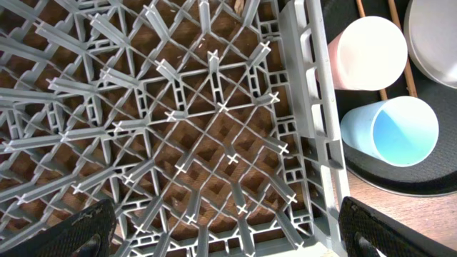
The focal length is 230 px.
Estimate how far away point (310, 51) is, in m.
0.260
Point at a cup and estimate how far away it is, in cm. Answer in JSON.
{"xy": [389, 128], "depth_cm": 29.6}
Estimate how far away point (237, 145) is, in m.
0.322
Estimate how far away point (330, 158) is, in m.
0.265
